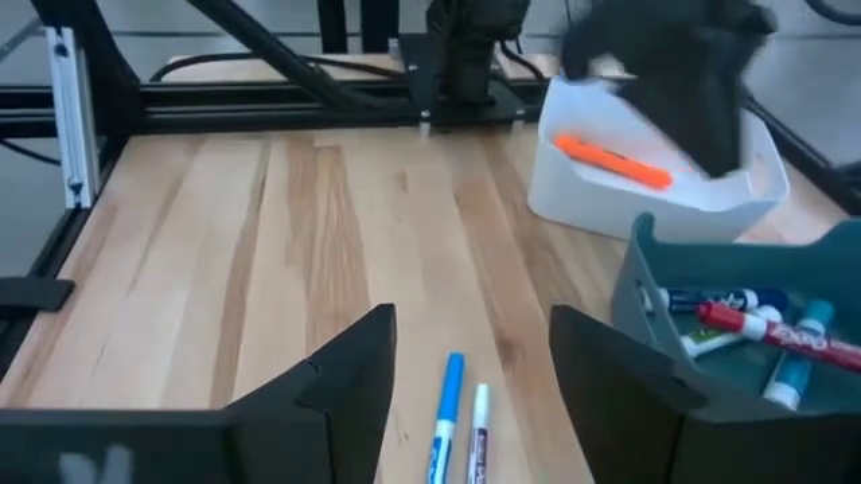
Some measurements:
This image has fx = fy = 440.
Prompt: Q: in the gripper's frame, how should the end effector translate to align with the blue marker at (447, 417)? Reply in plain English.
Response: 0.1 cm left and 13.7 cm down to line up with the blue marker at (447, 417).

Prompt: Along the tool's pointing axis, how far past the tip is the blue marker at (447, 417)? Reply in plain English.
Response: Roughly 11.7 cm ahead of the tips.

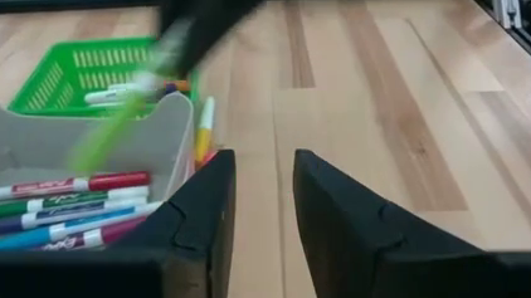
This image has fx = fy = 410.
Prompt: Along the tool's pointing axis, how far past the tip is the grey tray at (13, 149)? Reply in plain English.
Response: Roughly 20.3 cm ahead of the tips.

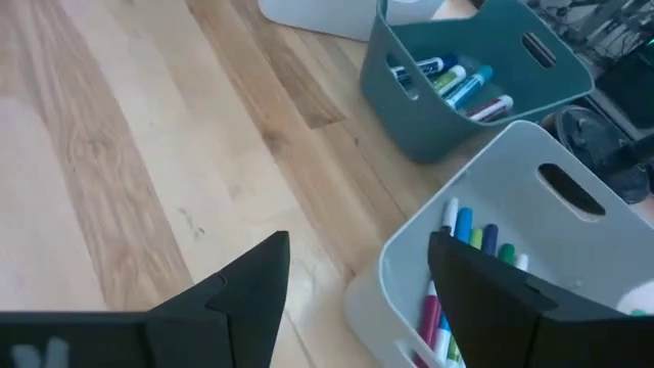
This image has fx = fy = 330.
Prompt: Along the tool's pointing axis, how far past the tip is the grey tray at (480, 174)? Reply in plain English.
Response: Roughly 18.3 cm ahead of the tips.

